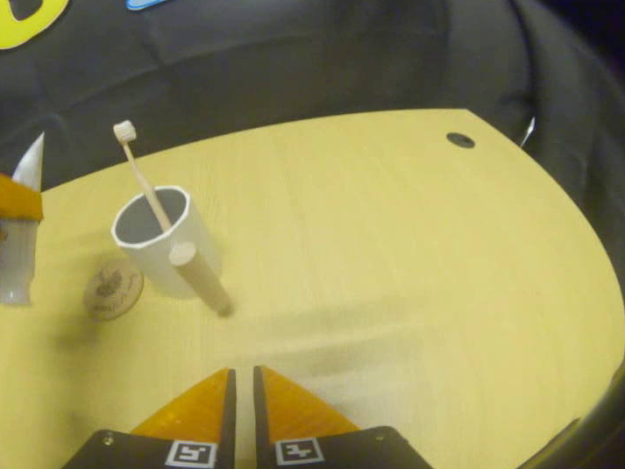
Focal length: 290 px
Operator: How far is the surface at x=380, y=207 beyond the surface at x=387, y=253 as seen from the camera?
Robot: by 1.9 in
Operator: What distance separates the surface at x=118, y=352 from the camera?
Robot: Close to 8.5 in.
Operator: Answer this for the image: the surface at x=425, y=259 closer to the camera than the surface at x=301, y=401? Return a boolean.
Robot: False
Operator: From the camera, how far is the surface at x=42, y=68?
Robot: Depth: 10.9 in.
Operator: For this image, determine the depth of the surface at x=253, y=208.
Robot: Roughly 14.0 in.
